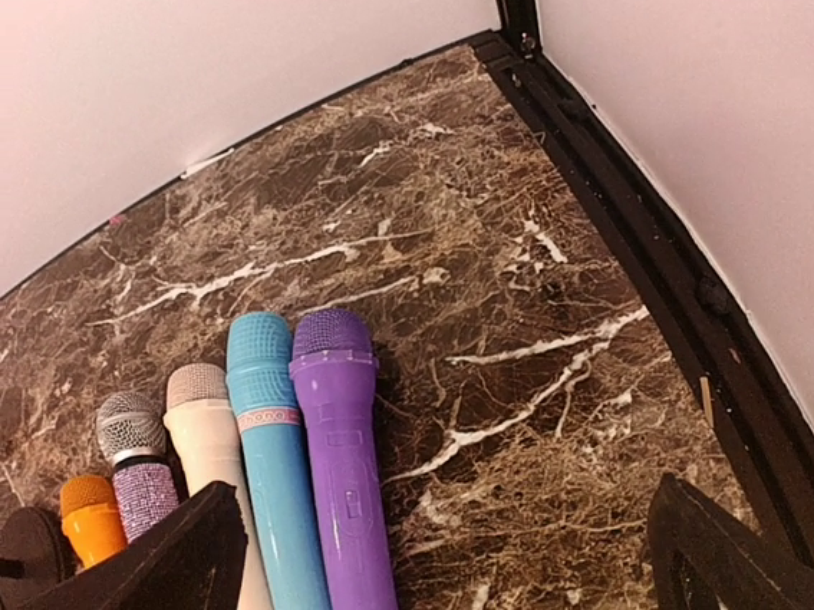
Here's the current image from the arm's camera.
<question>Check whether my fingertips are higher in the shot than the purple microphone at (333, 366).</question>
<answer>no</answer>
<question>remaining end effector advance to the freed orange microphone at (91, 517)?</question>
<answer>approx. 7.6 cm</answer>
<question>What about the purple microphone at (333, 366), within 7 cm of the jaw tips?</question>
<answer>no</answer>
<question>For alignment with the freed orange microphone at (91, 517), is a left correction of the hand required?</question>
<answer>yes</answer>
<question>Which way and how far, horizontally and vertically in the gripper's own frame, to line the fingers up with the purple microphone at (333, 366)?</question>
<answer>left: 5.8 cm, down: 6.3 cm</answer>
